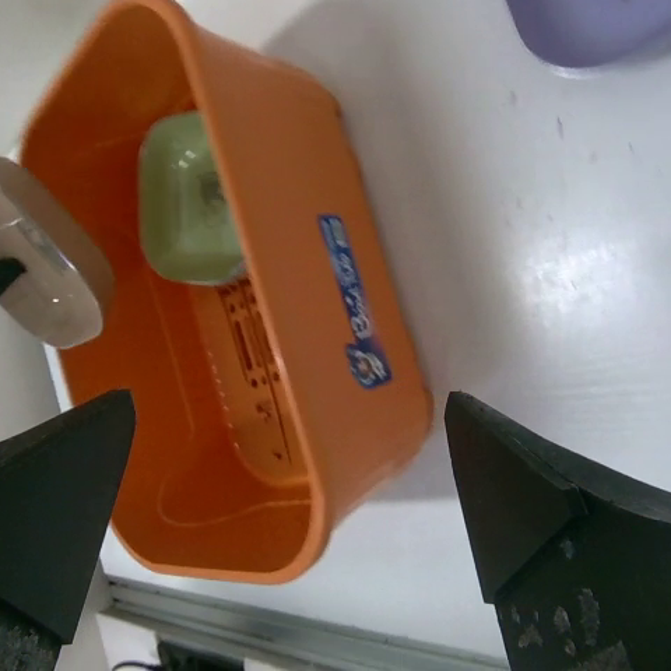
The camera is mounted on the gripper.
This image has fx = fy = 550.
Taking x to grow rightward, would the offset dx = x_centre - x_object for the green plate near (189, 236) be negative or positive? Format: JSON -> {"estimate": "positive"}
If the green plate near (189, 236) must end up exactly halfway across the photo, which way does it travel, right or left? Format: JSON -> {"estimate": "right"}
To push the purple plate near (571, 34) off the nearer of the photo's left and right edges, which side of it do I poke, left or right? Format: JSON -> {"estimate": "left"}
